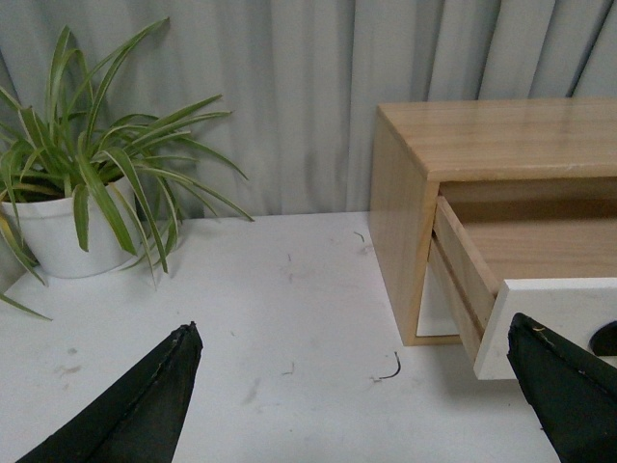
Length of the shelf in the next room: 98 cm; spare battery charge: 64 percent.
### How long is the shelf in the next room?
98 cm

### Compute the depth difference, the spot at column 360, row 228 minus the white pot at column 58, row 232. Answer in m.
0.168 m

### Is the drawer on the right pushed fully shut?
No, the drawer is pulled open.

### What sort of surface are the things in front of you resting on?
They are resting on a white surface with scuffs and dark marks.

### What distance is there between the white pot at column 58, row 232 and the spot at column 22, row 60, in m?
0.252 m

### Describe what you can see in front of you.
A leafy green plant in a white pot stands on the left of a worn white surface, and a light wooden cabinet with an open, white-fronted drawer is on the right. Pale grey curtain-like fabric hangs behind them. Two dark gripper fingers reach in from the lower corners.

